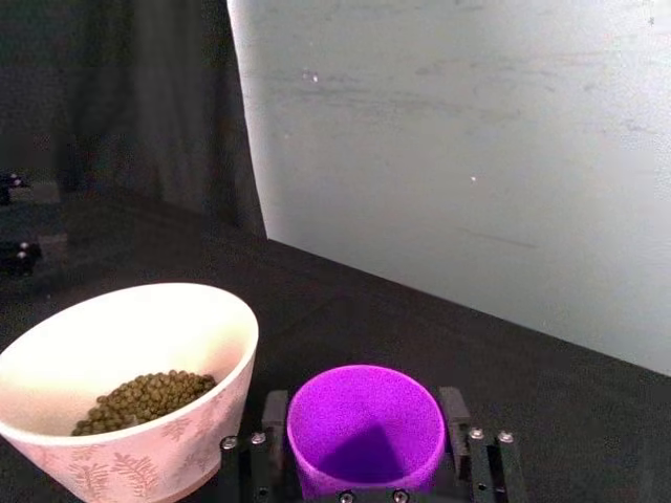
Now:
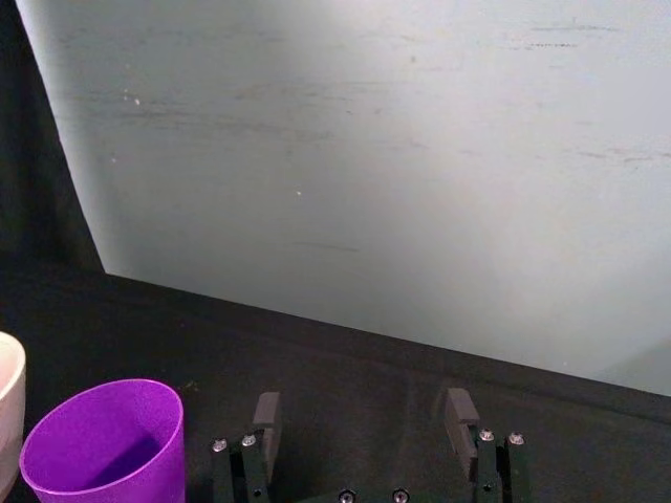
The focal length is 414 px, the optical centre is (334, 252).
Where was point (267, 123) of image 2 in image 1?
[449, 101]
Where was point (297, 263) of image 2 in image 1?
[461, 252]
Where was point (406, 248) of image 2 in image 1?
[598, 249]
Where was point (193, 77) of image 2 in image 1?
[374, 52]
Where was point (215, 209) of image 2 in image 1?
[380, 188]
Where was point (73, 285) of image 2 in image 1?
[262, 253]
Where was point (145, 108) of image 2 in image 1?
[322, 85]
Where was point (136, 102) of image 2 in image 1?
[315, 79]
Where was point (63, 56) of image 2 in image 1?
[253, 37]
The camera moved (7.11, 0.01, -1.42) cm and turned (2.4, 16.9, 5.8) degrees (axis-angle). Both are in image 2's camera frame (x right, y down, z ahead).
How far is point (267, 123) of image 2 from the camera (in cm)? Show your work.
In image 1: (449, 101)
Lens distortion: small
Corrected for the turn = (449, 101) rotated by (-2.4, -16.9, -5.8) degrees = (309, 120)
Disparity in x = 309 - 267 = 42 px
Pixels from centre = 309 - 334 = -25 px
Depth = (focal length * move right - pixels from centre * move ahead) / disparity = (414 * 7.11 - (-25) * (-1.42)) / 42 = (2943.54 - 35.5) / 42 = 2908.04 / 42 = 69.2 cm
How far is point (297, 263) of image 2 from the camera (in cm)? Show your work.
In image 1: (461, 252)
Lens distortion: small
Corrected for the turn = (461, 252) rotated by (-2.4, -16.9, -5.8) degrees = (336, 263)
Disparity in x = 336 - 297 = 39 px
Pixels from centre = 336 - 334 = 2 px
Depth = (focal length * move right - pixels from centre * move ahead) / disparity = (414 * 7.11 - 2 * (-1.42)) / 39 = (2943.54 - (-2.84)) / 39 = 2946.38 / 39 = 75.5 cm
